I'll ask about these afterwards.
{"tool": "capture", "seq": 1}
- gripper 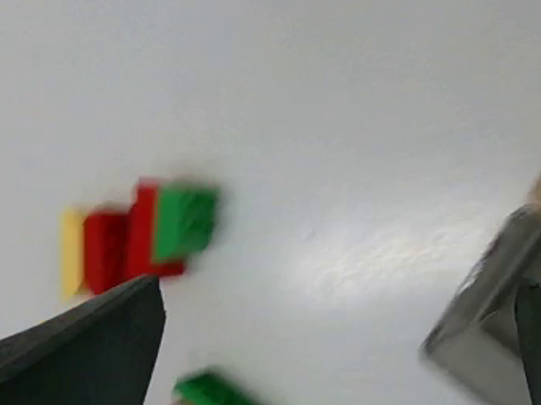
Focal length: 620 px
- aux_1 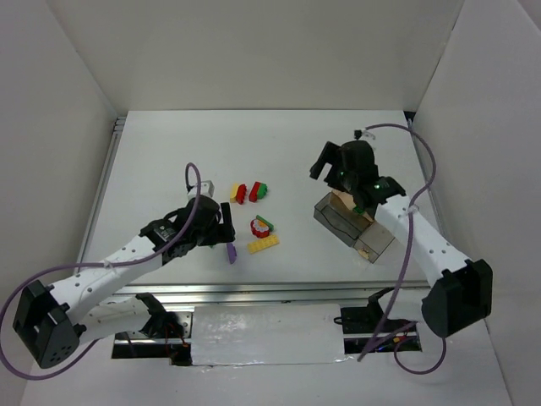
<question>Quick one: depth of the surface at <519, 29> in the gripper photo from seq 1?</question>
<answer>About 30.2 centimeters.</answer>
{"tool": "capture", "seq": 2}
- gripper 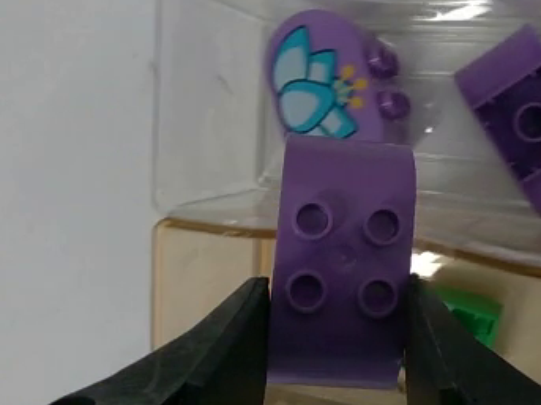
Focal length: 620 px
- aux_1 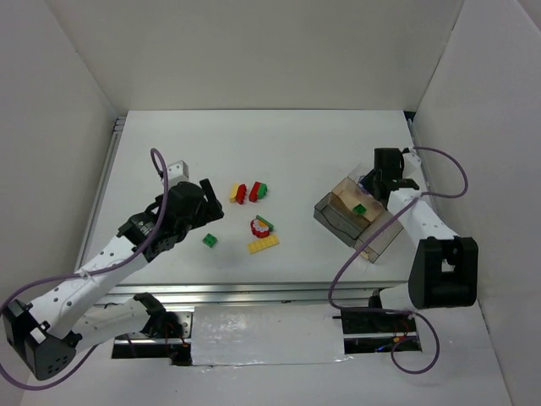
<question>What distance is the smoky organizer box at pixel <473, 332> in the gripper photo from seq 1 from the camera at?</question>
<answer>I'd say 30.8 centimeters.</answer>
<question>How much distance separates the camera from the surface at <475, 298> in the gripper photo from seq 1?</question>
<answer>About 27.1 centimeters from the camera.</answer>
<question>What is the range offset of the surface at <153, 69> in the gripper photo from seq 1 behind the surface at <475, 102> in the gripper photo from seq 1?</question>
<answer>Close to 12.7 centimeters.</answer>
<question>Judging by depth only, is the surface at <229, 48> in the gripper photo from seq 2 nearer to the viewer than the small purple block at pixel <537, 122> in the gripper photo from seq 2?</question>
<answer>no</answer>
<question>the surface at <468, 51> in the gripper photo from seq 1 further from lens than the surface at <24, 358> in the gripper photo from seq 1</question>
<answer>yes</answer>
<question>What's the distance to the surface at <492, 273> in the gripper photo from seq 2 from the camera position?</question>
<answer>About 22.9 centimeters.</answer>
